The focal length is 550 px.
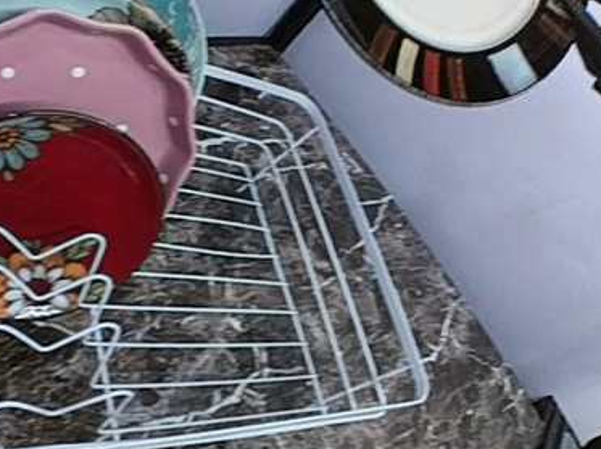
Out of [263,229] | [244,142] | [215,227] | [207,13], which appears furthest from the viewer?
[207,13]

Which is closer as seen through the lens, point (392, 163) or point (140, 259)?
point (140, 259)

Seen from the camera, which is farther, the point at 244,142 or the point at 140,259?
the point at 244,142

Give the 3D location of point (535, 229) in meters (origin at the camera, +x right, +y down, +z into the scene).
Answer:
(0.340, 0.001, 0.753)

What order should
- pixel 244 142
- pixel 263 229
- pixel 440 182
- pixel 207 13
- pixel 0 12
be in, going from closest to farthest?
1. pixel 0 12
2. pixel 263 229
3. pixel 244 142
4. pixel 207 13
5. pixel 440 182

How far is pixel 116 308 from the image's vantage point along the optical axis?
388mm

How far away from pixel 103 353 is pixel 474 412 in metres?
0.465

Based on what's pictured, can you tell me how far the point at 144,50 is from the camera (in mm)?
296

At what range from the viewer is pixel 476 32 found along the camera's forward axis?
1.053ft

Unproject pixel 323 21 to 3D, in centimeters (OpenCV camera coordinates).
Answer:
(4.0, -32.1, 83.8)

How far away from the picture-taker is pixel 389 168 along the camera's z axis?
85.8 cm

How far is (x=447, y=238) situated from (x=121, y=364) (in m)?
0.586

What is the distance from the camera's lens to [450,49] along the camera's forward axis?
1.032ft

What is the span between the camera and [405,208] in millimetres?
858

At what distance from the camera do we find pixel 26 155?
0.910 ft

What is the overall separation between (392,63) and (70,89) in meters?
0.182

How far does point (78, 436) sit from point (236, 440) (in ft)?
0.420

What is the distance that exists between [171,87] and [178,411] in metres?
0.230

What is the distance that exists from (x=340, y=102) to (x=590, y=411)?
0.631 metres

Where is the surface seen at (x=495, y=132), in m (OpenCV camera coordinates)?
(0.278, -0.134, 0.752)

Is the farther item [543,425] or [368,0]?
[543,425]

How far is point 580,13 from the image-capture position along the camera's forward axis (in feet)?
1.042

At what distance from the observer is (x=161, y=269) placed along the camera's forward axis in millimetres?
450
